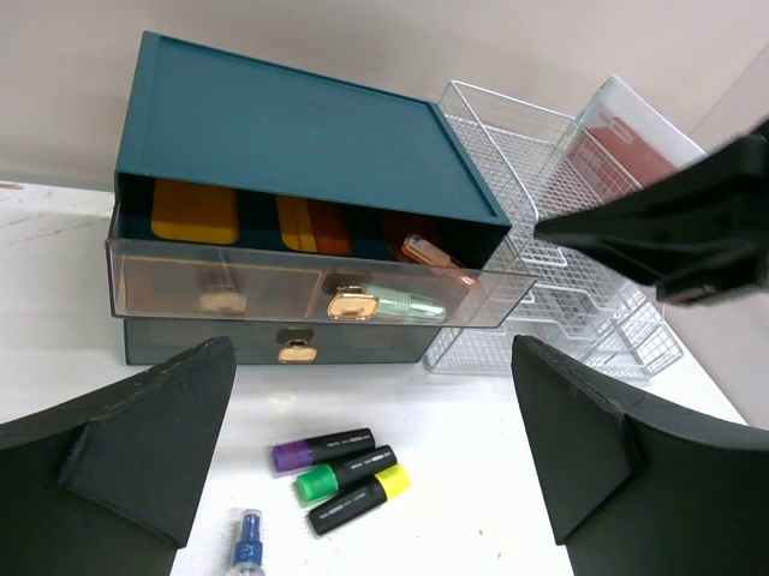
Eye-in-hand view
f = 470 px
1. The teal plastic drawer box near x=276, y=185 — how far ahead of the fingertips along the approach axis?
20.6 cm
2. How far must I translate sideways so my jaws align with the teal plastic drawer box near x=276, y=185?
left by 7.7 cm
